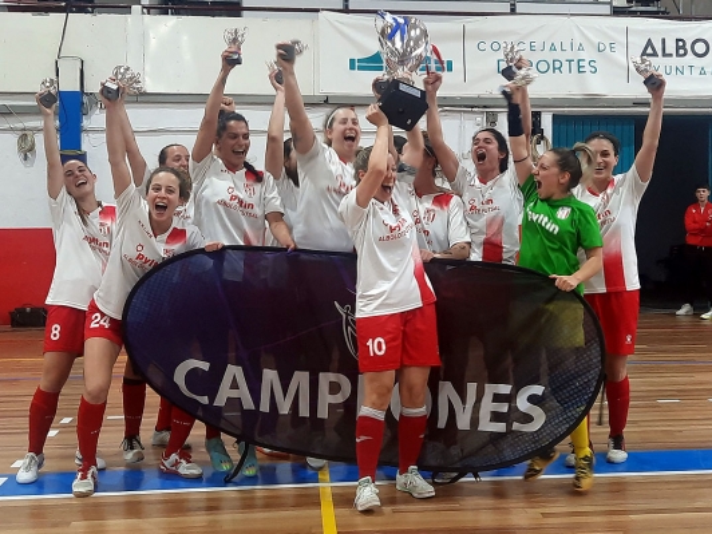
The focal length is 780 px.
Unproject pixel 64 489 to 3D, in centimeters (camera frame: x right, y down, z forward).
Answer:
(-145, 111, 389)

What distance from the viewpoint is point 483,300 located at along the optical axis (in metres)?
3.83

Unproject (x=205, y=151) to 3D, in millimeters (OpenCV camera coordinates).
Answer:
(-801, -613, 4151)

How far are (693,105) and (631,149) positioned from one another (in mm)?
1100

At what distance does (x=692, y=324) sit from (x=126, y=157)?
28.1 ft

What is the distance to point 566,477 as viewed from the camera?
4.01m

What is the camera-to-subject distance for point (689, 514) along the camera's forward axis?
3.43 metres

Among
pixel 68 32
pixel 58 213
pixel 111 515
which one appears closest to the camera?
pixel 111 515

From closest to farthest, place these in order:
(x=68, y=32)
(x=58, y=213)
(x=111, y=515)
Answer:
(x=111, y=515) < (x=58, y=213) < (x=68, y=32)

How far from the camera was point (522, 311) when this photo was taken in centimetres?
377

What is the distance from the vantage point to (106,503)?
366cm

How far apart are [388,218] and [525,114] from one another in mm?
957

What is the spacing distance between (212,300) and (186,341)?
251mm

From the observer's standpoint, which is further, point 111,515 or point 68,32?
point 68,32

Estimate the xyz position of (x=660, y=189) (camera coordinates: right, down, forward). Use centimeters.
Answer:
(635, -162, 1610)

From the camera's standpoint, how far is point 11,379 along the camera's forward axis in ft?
23.3

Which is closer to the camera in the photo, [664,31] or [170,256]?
[170,256]

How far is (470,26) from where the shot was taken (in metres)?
11.0

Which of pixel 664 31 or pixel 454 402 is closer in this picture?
pixel 454 402

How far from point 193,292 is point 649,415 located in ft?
10.7

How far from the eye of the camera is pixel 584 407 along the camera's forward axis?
3656mm

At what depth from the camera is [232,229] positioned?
425 centimetres

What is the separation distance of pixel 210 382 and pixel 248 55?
777cm
